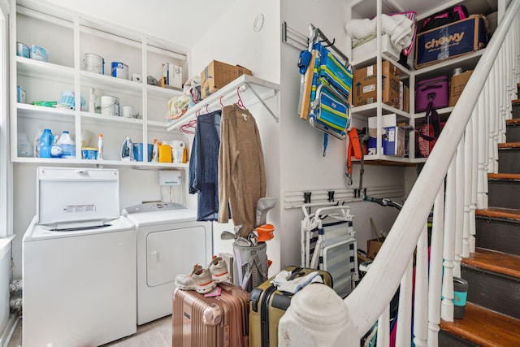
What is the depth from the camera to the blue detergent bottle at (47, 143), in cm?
230.7
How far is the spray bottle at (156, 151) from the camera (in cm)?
286.9
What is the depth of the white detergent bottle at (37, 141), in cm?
232.4
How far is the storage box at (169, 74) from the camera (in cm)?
301.8
